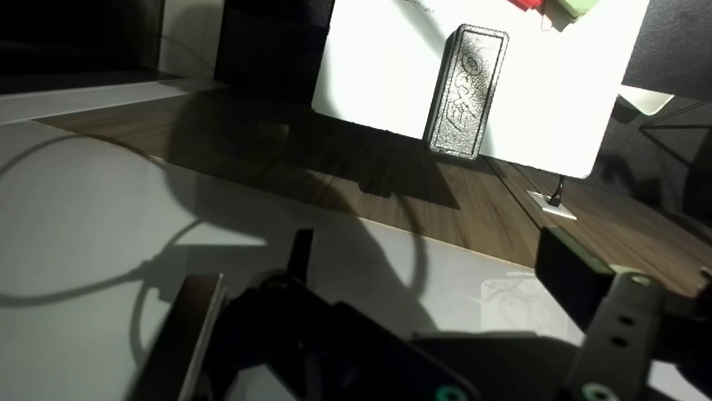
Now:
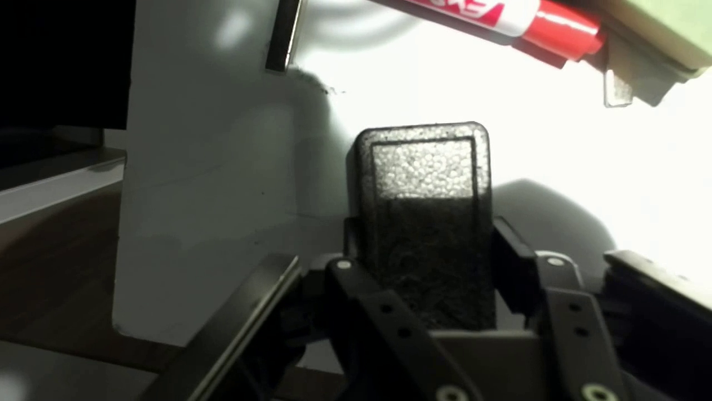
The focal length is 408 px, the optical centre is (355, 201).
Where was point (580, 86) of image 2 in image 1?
[532, 20]
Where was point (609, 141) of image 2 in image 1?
[541, 45]
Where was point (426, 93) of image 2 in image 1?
[470, 16]
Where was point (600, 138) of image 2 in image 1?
[538, 43]
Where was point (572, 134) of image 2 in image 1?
[527, 40]
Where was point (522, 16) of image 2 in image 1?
out of view
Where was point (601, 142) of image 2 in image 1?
[538, 45]
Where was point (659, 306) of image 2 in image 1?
on the gripper
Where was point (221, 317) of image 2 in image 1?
on the gripper
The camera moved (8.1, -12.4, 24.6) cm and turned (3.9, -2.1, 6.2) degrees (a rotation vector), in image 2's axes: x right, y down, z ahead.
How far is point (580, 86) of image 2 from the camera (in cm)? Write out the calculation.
Match in image 1: (532, 20)
Lens distortion: small
Corrected for the turn = (532, 20) rotated by (-3.9, 2.1, -6.2) degrees = (526, 31)
Disparity in y = 31 - 86 = -55 px
Pixels from centre = 31 - 201 = -170 px
Depth = (focal length * move down - pixels from centre * move ahead) / disparity = (408 * (-12.4) - (-170) * 24.6) / (-55) = (-5059.2 - (-4182)) / (-55) = -877.2 / (-55) = 15.9 cm
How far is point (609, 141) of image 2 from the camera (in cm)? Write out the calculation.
Match in image 1: (541, 45)
Lens distortion: small
Corrected for the turn = (541, 45) rotated by (-3.9, 2.1, -6.2) degrees = (538, 54)
Disparity in y = 54 - 141 = -87 px
Pixels from centre = 54 - 201 = -147 px
Depth = (focal length * move down - pixels from centre * move ahead) / disparity = (408 * (-12.4) - (-147) * 24.6) / (-87) = (-5059.2 - (-3616.2)) / (-87) = -1443 / (-87) = 16.6 cm
